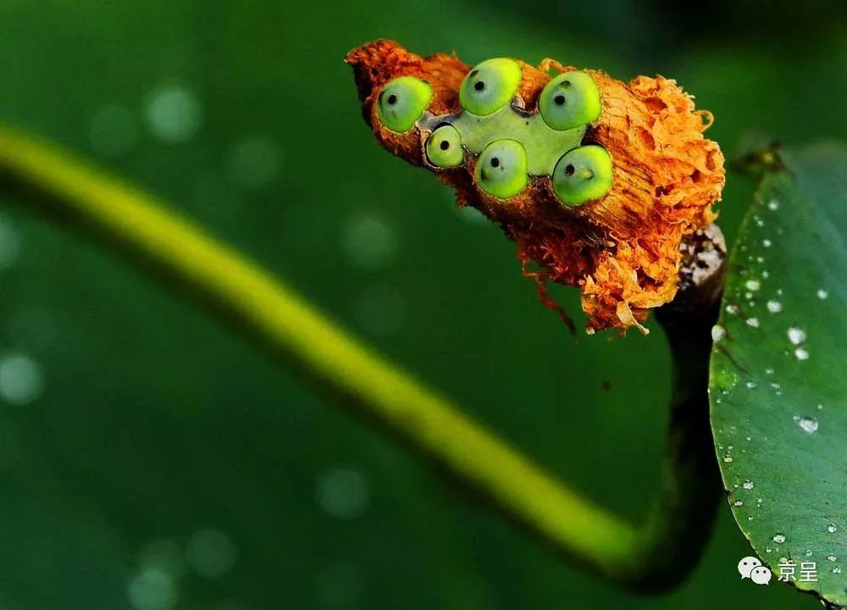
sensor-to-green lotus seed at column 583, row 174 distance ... 312 mm.
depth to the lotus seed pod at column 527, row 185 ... 317 mm.
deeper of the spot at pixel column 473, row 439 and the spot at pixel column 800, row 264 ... The spot at pixel column 473, row 439.
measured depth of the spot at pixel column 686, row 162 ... 323 mm.
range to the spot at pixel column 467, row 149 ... 322 mm.
